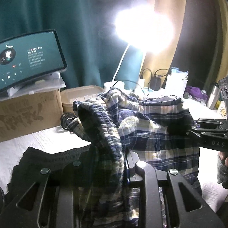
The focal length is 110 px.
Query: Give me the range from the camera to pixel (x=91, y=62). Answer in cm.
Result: Approx. 35.5 centimeters
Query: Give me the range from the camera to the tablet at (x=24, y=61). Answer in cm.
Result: Approx. 19.0 centimeters
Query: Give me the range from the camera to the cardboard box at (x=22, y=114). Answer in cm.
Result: Approx. 20.9 centimeters
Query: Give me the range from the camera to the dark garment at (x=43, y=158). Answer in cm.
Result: Approx. 18.1 centimeters
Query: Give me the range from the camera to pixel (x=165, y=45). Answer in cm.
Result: Approx. 39.3 centimeters
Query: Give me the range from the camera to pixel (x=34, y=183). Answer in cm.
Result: Approx. 4.6 centimeters
